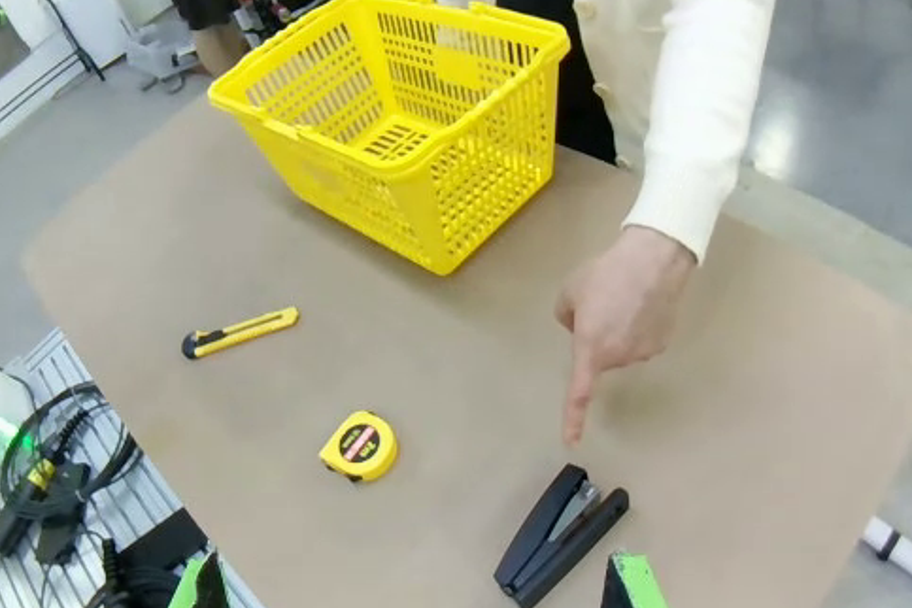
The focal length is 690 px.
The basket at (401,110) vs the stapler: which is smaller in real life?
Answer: stapler
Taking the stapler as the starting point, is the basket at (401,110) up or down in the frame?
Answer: up
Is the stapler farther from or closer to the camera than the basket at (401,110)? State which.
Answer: closer
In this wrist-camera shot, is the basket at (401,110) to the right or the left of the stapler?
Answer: left
